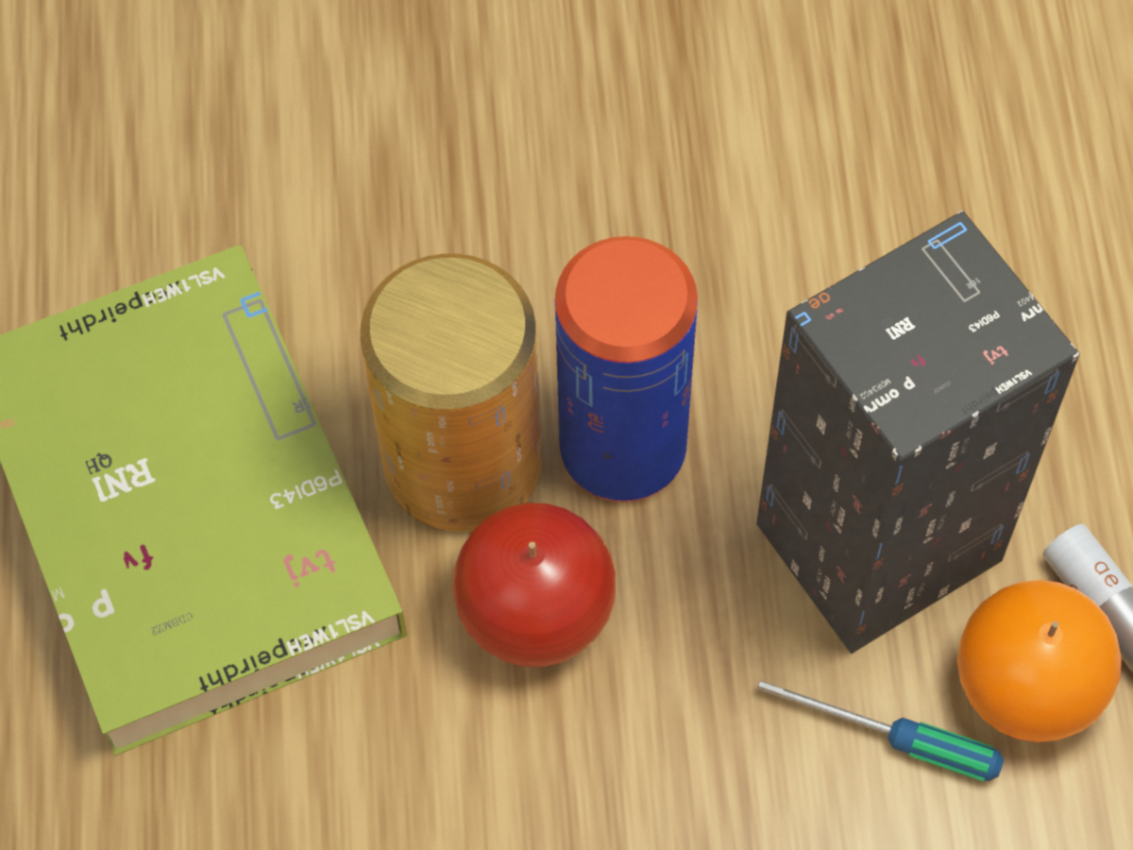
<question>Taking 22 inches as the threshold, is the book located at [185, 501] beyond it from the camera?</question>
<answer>Yes.</answer>
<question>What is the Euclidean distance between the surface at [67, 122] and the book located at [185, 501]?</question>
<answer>8.3 inches.</answer>
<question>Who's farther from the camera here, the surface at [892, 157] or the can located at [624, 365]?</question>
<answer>The surface at [892, 157].</answer>
